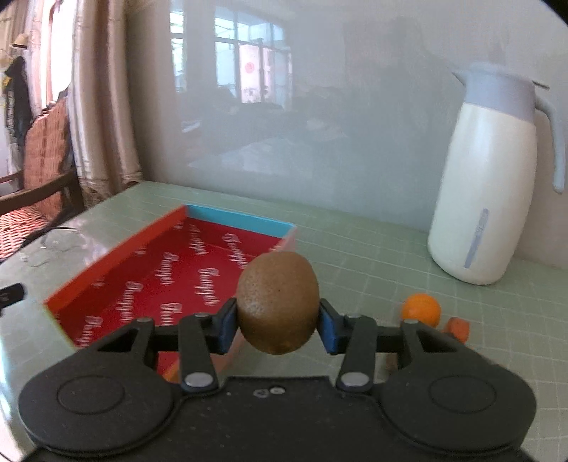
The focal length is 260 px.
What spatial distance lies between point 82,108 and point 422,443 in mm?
828

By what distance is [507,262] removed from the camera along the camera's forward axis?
9.76 inches

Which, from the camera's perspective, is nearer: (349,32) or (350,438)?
(350,438)

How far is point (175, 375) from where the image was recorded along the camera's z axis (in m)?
0.141

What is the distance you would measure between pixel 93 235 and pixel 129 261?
0.210 m

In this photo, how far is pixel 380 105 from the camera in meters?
0.343

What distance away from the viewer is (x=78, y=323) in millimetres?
211

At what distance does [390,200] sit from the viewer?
406 millimetres

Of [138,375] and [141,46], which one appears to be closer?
[138,375]

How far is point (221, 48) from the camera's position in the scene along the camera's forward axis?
0.412 metres

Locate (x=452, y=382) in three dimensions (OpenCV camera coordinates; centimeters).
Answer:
(4.3, 3.4, 4.9)

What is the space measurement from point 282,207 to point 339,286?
224mm

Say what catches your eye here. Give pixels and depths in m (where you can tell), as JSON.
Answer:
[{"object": "grey lid", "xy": [500, 92]}, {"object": "small orange fruit", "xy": [421, 309], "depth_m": 0.210}, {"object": "brown kiwi", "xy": [279, 302], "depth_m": 0.106}]

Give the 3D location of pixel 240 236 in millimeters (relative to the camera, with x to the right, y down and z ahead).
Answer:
(-49, -10, 333)

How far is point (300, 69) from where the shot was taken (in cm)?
37.2

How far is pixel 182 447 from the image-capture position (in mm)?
36

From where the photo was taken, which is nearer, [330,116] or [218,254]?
[218,254]

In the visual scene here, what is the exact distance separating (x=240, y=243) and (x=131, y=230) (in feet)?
0.712
